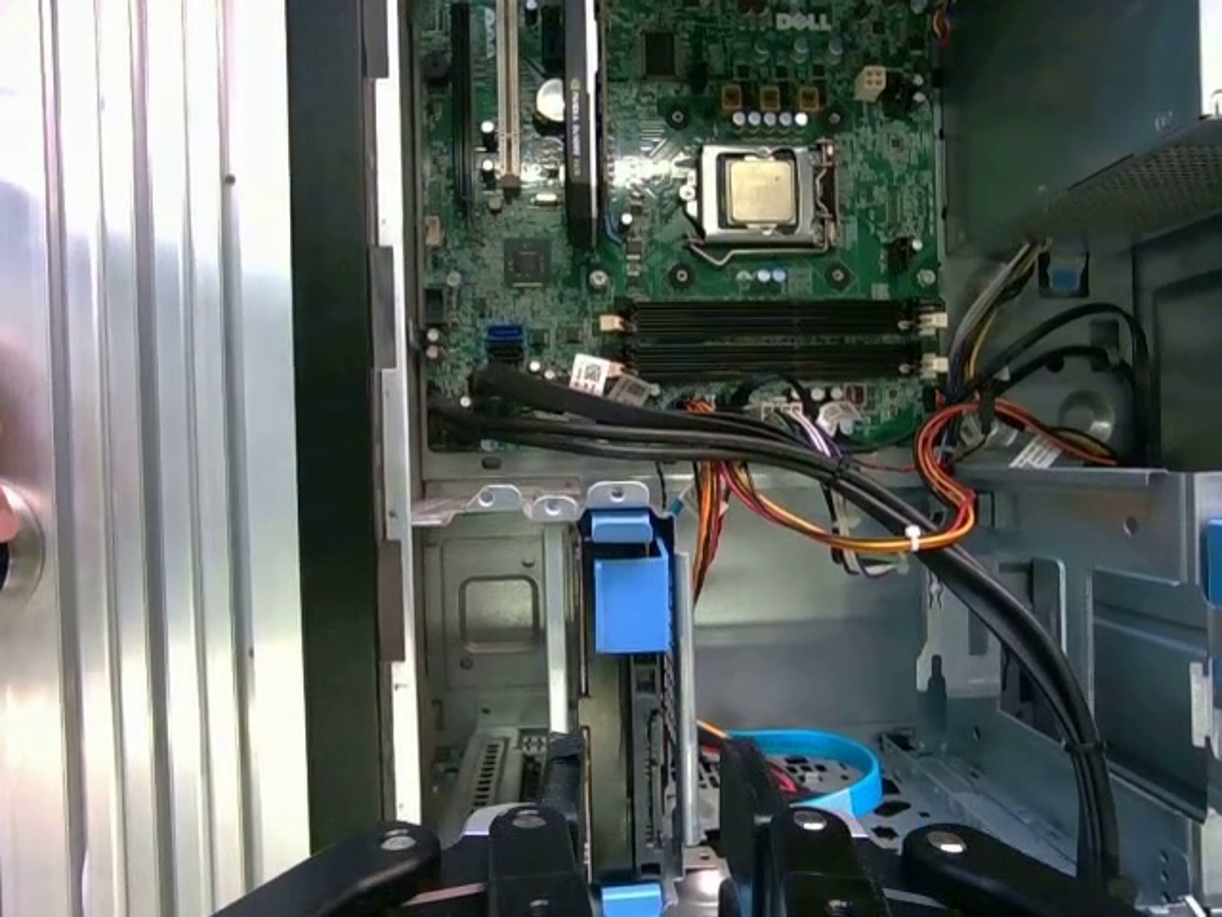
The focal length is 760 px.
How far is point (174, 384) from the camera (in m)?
0.35
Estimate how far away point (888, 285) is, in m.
0.36
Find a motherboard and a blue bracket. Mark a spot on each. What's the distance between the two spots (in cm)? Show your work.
Motherboard: pixel (680, 191), depth ≈ 34.9 cm
Blue bracket: pixel (631, 583), depth ≈ 21.1 cm
Gap in the image plane ≈ 16.2 cm
Depth gap = 34.9 - 21.1 = 13.8 cm
Total distance = sqrt(gap in the image plane^2 + depth gap^2) = sqrt(16.2^2 + 13.8^2) = 21.3 cm
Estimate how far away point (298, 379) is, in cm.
18.8
